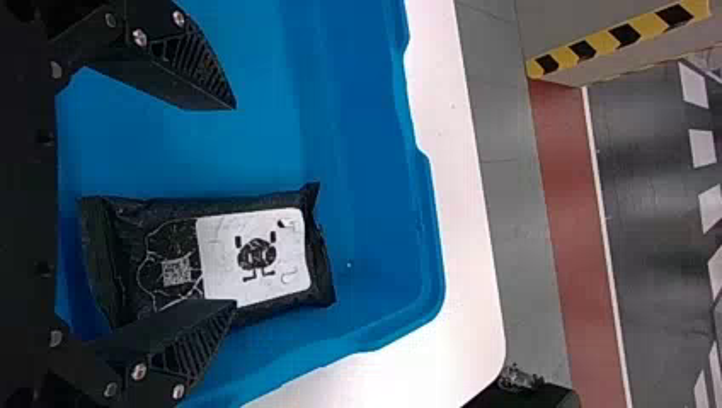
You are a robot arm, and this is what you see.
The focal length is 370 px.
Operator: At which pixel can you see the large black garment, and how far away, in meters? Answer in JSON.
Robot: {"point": null, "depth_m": null}
Operator: Does the photo show a packet? Answer in JSON.
Robot: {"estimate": true}
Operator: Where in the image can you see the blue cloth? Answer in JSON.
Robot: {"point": null}
